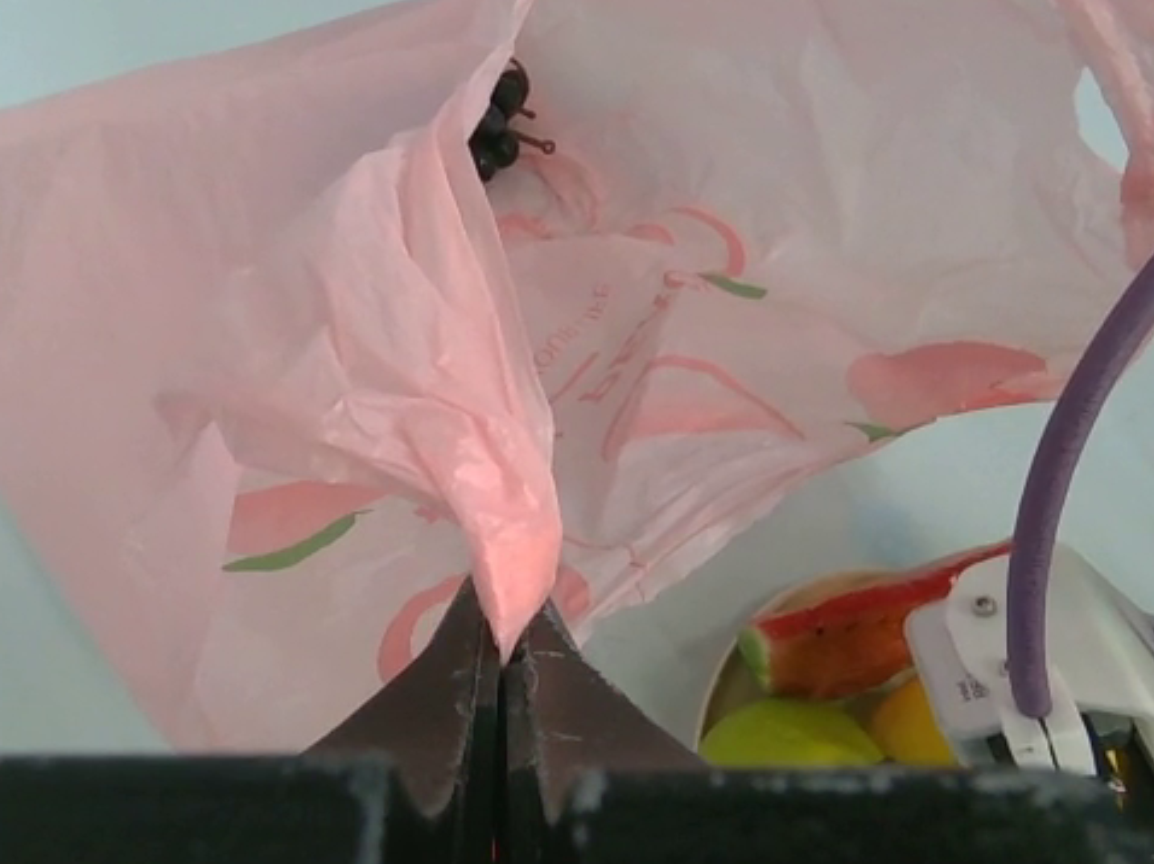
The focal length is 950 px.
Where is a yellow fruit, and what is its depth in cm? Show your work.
Location: (771, 734)
Endpoints: (708, 733), (865, 733)
Apparent size = 865 − 708 = 157 px
True size ≈ 5.7 cm
Distance = focal length × true size / apparent size = 950 × 5.7 / 157 = 34.5 cm
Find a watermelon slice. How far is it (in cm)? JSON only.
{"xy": [838, 645], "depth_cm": 36.8}
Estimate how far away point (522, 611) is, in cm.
11.8
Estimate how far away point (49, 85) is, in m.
0.457
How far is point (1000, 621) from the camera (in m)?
0.218
